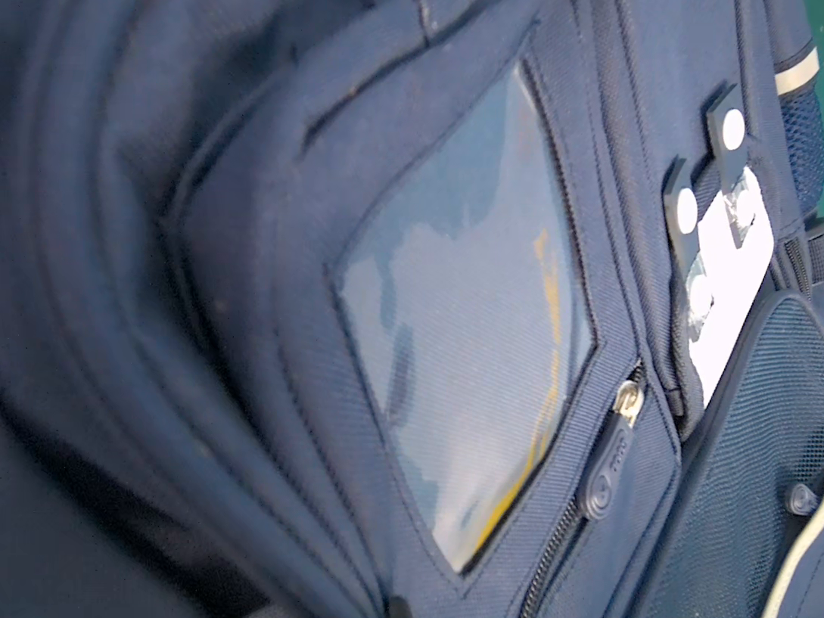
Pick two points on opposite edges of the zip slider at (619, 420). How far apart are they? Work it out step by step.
Real span ≈ 4.7 cm
Edges: (588, 519), (637, 365)
Apparent span = √((637 - 588)² + (519 - 365)²) = 162 px
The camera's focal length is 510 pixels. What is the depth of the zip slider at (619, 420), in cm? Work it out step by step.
Distance from the camera = focal length × real span / apparent span = 510 × 4.7 / 162 = 14.8 cm
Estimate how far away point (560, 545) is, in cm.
14.4
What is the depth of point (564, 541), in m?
0.14
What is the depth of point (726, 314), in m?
0.19
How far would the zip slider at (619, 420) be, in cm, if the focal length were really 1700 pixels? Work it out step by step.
Distance from the camera = focal length × real span / apparent span = 1700 × 4.7 / 162 = 49.3 cm
